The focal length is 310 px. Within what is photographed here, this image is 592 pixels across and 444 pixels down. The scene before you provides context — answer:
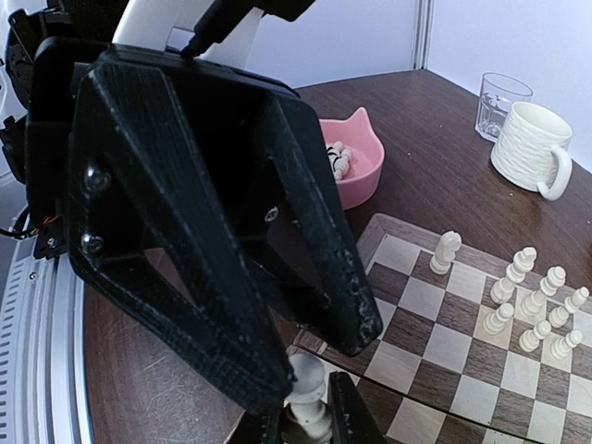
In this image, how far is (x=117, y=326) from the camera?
23.3cm

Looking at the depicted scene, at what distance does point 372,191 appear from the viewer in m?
0.327

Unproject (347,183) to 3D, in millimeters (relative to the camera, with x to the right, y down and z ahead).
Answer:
(44, -34, 293)

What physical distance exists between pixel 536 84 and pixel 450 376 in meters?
0.540

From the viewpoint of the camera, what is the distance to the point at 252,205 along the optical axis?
107 millimetres

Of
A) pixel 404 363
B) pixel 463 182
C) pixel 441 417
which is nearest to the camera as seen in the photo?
pixel 441 417

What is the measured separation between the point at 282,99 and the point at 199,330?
71 mm

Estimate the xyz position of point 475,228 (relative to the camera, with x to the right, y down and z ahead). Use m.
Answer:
(0.182, 0.009, 0.292)

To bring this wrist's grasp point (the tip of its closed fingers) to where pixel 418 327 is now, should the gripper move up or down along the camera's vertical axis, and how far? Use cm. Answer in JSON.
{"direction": "down", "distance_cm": 2.0}

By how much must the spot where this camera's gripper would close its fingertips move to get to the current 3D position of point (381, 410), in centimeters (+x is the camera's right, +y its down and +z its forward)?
(4.7, 6.0, 6.9)

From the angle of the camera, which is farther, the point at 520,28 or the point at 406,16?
the point at 406,16

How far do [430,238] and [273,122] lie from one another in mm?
209

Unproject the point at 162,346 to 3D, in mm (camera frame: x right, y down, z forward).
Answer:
(-111, 101, 221)

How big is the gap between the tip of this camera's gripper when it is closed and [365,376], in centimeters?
10.5

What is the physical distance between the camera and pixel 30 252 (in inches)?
11.47

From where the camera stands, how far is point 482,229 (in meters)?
0.291

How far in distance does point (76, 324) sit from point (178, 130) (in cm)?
27.7

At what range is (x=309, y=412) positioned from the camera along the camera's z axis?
7.2cm

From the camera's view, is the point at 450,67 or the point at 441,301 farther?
the point at 450,67

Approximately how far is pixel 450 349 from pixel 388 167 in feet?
0.784

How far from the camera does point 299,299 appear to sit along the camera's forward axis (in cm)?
9.0

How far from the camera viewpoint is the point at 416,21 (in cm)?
61.6

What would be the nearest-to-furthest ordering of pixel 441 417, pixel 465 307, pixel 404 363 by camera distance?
pixel 441 417
pixel 404 363
pixel 465 307

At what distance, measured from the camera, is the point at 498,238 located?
11.09 inches

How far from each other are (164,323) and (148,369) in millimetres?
192

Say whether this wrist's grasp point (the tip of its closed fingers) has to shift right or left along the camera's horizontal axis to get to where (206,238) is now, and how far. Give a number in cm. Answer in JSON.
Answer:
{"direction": "left", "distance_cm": 1.8}

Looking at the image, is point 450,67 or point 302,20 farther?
point 450,67
